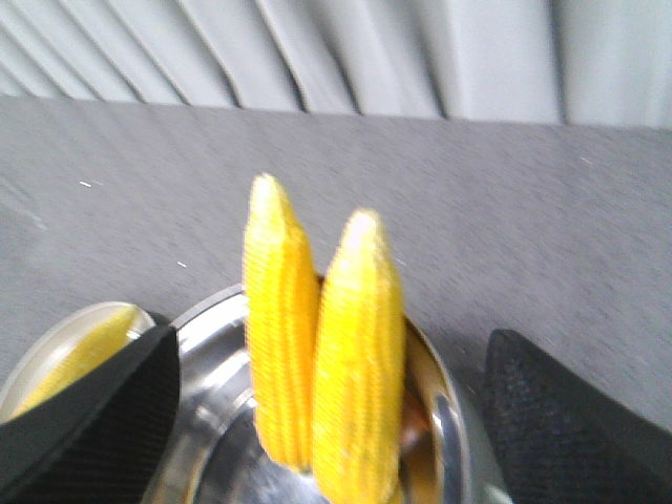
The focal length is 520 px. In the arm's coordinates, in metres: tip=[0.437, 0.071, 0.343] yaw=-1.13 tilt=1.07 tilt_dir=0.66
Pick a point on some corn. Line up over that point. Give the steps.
Corn: pixel (280, 278)
Spot straight below the gripper: (452, 498)
Offset right in the picture ≈ -0.075 m
Offset up in the picture ≈ 0.112 m
Picture right, in the arm's axes = (cos(yaw), sin(yaw)) = (cos(-1.13), sin(-1.13)) = (0.427, -0.904)
Picture up, in the arm's axes = (-sin(yaw), cos(yaw)) = (0.904, 0.427)
Move = offset right × picture right + offset up × picture up = -0.075 × (0.427, -0.904) + 0.112 × (0.904, 0.427) = (0.069, 0.116) m
Goal = tip + move = (0.437, 0.071) + (0.069, 0.116) = (0.506, 0.187) m
Length of the move = √(0.069² + 0.116²) = 0.135 m
Lined up already (within 0.02 m)? 0.135 ≥ 0.02, so no
